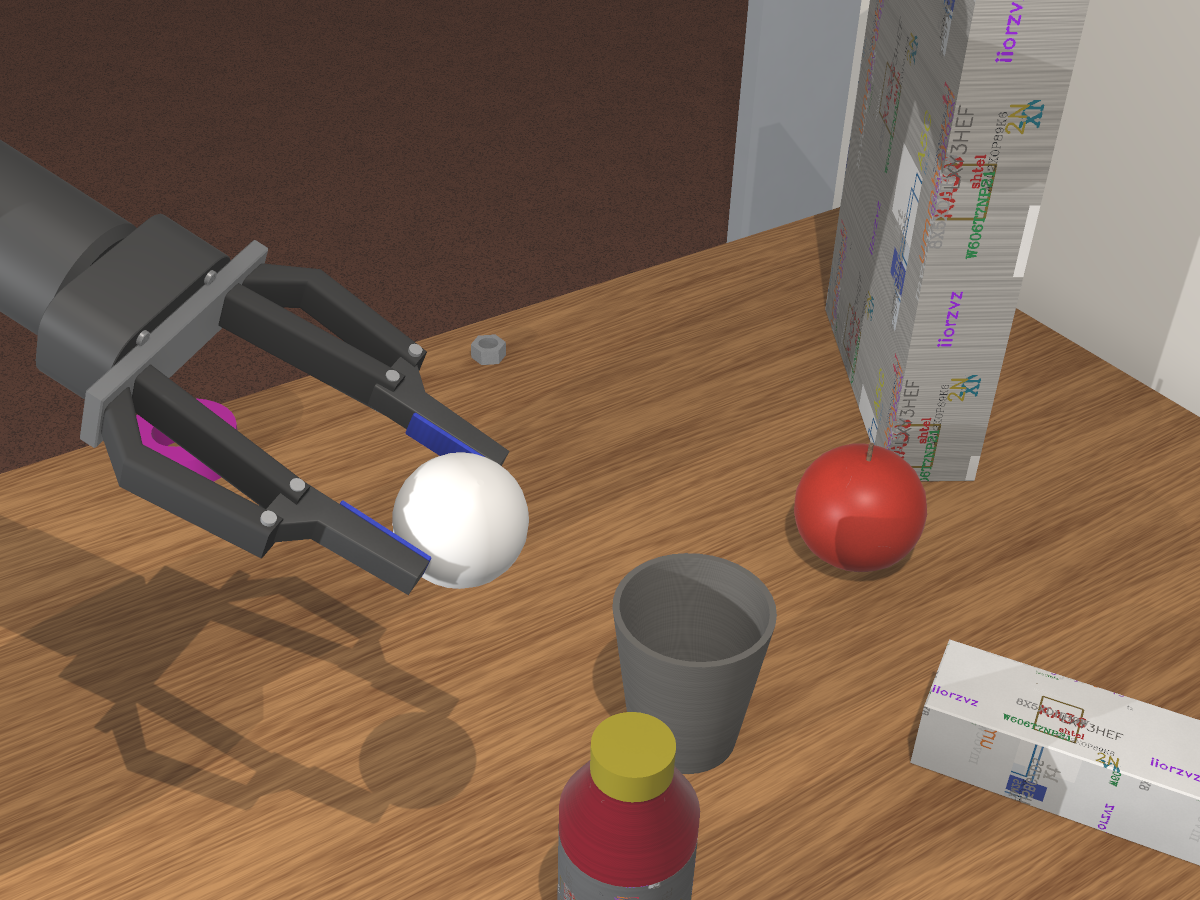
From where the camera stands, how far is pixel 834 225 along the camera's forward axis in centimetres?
104.6

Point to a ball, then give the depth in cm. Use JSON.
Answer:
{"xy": [462, 518], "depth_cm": 41.9}

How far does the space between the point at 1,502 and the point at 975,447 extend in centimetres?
54.1

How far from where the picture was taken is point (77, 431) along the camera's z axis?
2.143 m

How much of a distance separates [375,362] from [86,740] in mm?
288

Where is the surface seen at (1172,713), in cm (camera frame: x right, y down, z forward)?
(25.0, 11.5, 61.0)

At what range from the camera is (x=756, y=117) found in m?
2.368

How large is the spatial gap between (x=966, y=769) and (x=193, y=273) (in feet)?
1.301

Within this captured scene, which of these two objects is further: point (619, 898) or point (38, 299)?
point (619, 898)

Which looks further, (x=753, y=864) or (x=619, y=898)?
(x=753, y=864)

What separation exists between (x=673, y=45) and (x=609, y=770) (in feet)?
10.535

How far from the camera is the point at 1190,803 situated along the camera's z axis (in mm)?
576

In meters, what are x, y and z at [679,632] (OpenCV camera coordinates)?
(0.037, 0.084, 0.643)

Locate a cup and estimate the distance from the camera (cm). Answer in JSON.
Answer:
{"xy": [693, 628], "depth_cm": 64.2}

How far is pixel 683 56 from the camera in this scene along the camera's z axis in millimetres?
3427

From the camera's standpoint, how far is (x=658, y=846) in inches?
19.35

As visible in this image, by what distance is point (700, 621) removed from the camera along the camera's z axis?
0.639m

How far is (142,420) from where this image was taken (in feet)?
2.609

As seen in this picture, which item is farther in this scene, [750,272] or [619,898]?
[750,272]
